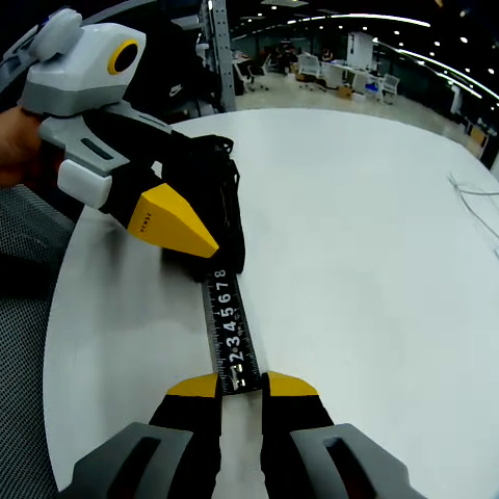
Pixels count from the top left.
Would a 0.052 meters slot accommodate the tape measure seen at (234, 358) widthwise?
yep
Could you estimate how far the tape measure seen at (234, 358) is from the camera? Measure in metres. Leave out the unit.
0.11
